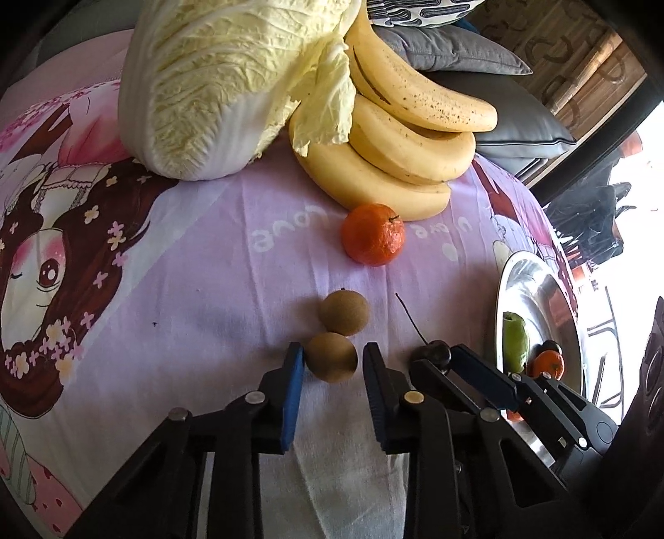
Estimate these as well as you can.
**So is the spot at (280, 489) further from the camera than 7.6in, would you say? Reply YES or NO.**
NO

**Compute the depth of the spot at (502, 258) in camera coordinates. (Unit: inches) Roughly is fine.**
Approximately 9in.

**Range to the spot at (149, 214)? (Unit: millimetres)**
The spot at (149, 214) sits about 123mm away.

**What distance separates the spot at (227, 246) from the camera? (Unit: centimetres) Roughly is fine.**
Around 13cm.

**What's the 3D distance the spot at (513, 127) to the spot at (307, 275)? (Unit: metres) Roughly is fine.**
~0.49m

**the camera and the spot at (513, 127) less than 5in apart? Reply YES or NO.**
NO

